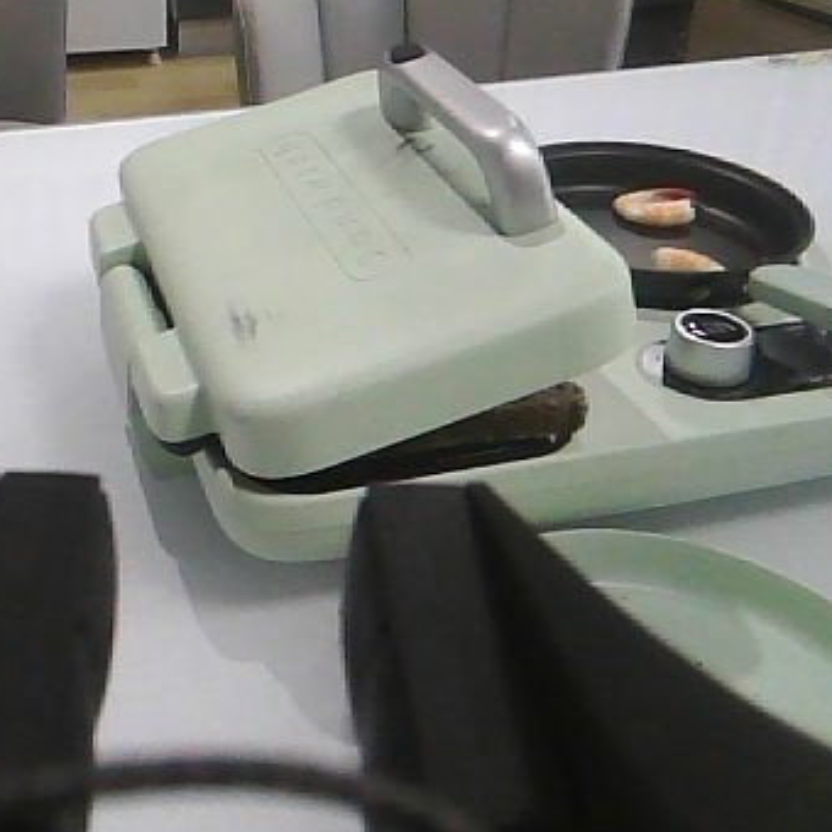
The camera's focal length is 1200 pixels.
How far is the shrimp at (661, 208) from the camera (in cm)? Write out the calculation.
Actual span ~ 4.0 cm
Opposite edges: (615, 208), (693, 208)
Apparent span = 693 - 615 = 78 px
Distance = focal length * actual span / apparent span = 1200 * 4.0 / 78 = 61.5 cm
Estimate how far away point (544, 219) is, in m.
0.469
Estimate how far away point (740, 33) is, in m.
1.874
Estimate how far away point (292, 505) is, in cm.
43.8
